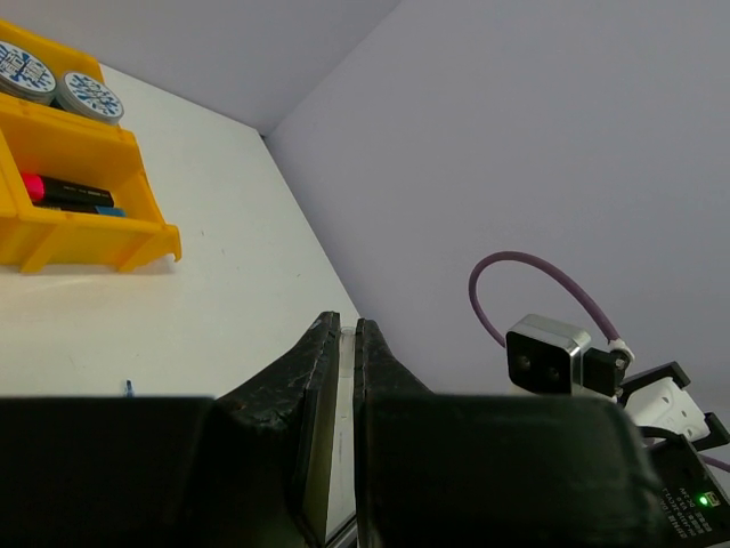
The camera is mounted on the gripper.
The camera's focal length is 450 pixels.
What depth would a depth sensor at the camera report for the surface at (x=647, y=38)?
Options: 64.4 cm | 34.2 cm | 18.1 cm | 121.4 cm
64.4 cm
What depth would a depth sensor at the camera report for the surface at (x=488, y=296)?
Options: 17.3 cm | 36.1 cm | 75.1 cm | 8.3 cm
75.1 cm
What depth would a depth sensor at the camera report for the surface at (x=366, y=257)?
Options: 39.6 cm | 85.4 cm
85.4 cm
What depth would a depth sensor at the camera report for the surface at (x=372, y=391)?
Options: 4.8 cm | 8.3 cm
8.3 cm
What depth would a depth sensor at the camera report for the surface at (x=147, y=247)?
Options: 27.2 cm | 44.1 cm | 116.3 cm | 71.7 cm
44.1 cm
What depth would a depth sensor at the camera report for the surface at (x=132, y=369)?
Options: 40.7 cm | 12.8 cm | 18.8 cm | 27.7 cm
40.7 cm
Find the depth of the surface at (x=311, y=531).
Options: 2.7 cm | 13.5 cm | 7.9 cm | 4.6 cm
7.9 cm
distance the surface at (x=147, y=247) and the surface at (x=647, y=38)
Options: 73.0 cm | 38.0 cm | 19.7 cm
73.0 cm
